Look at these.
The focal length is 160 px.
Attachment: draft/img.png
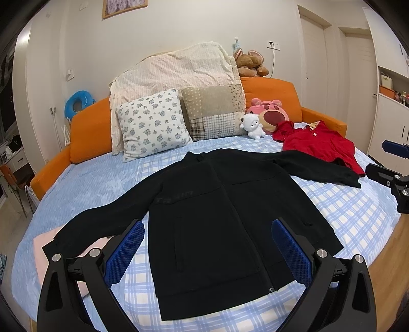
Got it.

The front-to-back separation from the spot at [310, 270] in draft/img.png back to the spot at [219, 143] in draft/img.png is 90.5 cm.
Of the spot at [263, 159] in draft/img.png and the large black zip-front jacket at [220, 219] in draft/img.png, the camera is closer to the large black zip-front jacket at [220, 219] in draft/img.png.
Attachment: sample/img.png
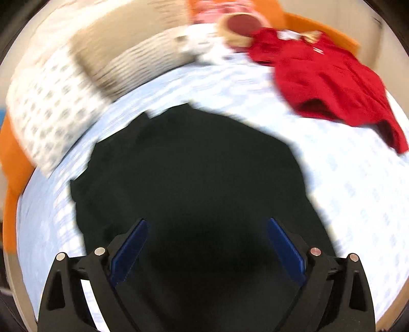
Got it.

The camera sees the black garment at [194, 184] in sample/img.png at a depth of 24.9 cm.
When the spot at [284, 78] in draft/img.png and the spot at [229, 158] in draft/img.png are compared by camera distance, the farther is the spot at [284, 78] in draft/img.png.
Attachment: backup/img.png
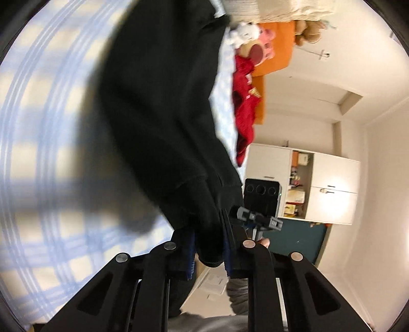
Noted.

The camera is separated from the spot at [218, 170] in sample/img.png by 24.8 cm.
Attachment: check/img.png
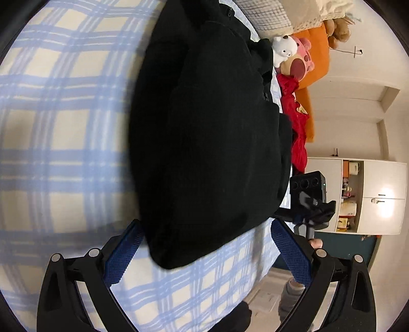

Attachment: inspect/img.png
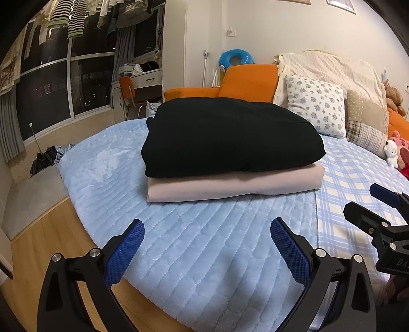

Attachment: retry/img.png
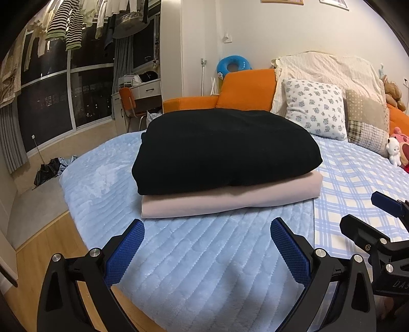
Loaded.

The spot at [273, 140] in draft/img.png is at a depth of 93.9 cm.
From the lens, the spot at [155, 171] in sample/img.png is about 27.1 cm away.
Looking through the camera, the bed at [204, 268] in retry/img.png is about 15.3 cm away.
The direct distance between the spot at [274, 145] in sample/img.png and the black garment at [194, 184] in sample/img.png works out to 13.9 cm.
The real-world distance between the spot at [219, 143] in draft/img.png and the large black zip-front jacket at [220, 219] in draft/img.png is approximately 60.7 cm.
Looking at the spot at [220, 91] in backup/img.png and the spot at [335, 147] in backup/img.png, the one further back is the spot at [335, 147] in backup/img.png.
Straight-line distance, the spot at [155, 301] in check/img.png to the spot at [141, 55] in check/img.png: 27.5 cm.
